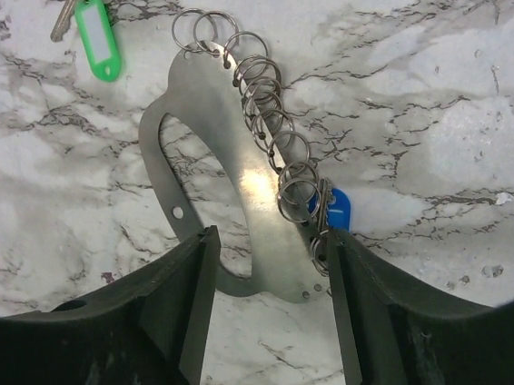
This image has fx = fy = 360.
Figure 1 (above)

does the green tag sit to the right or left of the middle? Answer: left
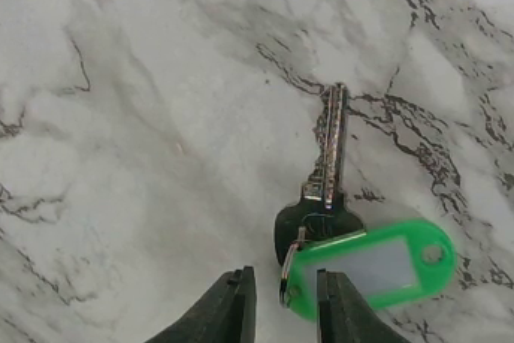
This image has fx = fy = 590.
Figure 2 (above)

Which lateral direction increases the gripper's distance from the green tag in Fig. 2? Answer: left
